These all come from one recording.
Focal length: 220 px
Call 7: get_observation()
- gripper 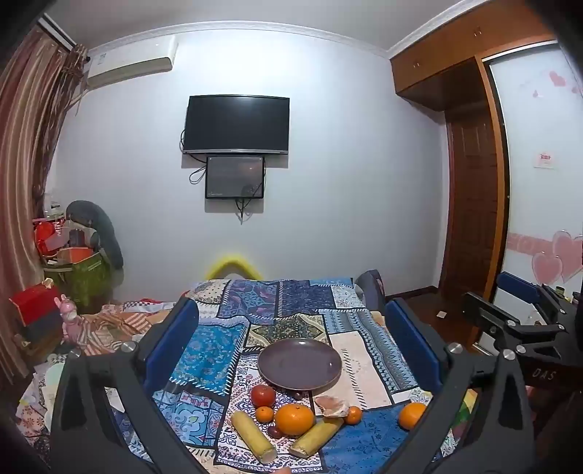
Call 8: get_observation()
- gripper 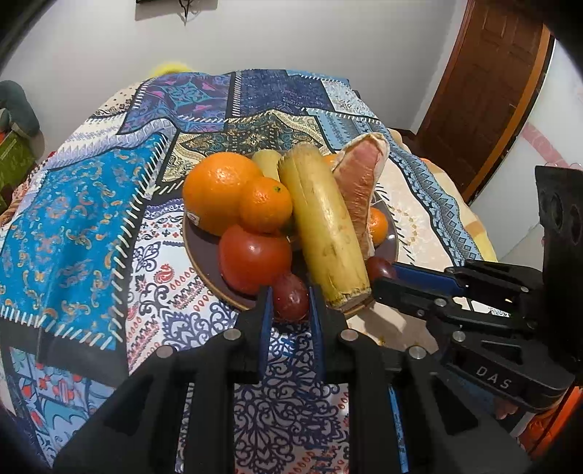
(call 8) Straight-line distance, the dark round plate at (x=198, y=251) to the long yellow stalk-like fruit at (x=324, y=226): 0.1 m.
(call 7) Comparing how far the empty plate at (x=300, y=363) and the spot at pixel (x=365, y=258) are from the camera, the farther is the spot at pixel (x=365, y=258).
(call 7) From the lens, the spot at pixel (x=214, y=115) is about 1.3 m away.
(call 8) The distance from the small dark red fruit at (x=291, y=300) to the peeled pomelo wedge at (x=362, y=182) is 0.1 m.
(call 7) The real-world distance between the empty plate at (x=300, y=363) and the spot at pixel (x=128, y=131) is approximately 1.8 m.
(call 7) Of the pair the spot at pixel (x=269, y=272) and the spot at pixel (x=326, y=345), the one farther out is the spot at pixel (x=269, y=272).
